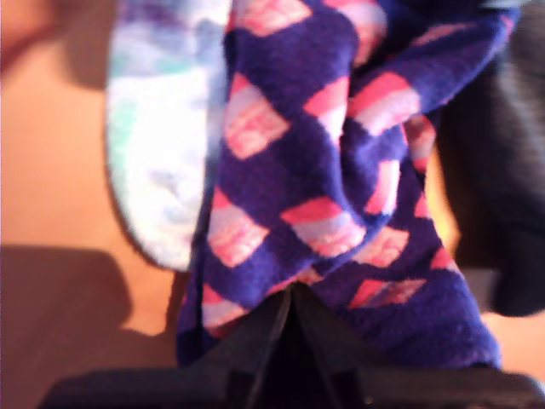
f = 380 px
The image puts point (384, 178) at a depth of 120 mm.
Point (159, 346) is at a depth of 126 mm.
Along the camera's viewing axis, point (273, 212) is 110 mm out.
